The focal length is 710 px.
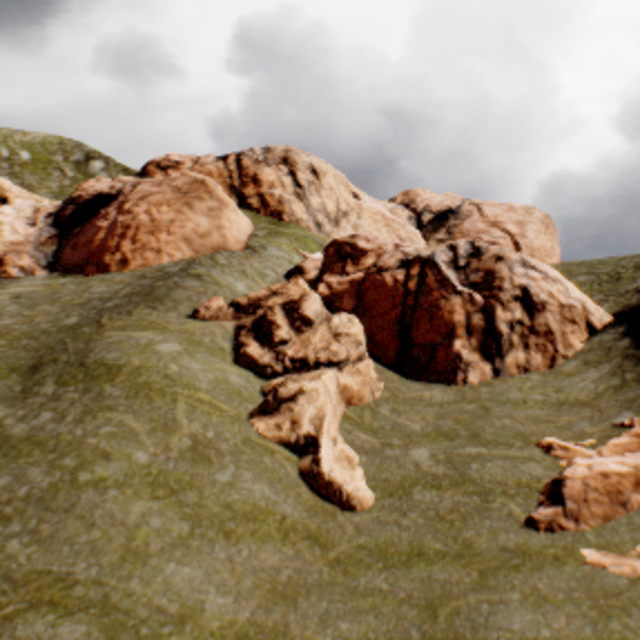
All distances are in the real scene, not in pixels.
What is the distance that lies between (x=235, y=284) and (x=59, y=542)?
16755 millimetres

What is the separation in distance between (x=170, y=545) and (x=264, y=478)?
9.54 ft

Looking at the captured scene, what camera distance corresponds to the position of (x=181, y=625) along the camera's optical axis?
14086 millimetres

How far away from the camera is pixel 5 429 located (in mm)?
19539

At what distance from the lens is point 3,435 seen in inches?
758

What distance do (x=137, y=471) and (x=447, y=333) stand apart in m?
13.7

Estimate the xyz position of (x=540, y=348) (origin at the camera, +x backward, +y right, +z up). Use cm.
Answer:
(-2805, 880, -106)

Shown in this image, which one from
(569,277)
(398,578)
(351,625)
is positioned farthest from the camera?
(569,277)

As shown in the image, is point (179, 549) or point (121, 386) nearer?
point (179, 549)

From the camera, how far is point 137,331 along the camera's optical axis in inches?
957

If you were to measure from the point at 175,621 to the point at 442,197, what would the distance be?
57.0 meters

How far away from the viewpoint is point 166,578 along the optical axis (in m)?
15.3

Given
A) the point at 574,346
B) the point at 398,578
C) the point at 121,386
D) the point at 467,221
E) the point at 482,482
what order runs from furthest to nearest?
the point at 467,221 > the point at 574,346 > the point at 121,386 > the point at 482,482 > the point at 398,578

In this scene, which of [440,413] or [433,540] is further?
[440,413]

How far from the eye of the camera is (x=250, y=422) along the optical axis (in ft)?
68.4

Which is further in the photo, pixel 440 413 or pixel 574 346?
pixel 574 346

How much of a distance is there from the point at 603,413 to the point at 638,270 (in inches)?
721

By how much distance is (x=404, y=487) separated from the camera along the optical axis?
19.1 metres

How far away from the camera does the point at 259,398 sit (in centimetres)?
2240

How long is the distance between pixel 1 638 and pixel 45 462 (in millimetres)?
4717

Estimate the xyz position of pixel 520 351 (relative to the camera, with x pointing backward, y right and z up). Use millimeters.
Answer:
(-27893, 7939, -1122)

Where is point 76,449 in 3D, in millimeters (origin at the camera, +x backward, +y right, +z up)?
(-18513, -5475, -2758)

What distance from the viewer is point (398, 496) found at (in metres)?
18.7
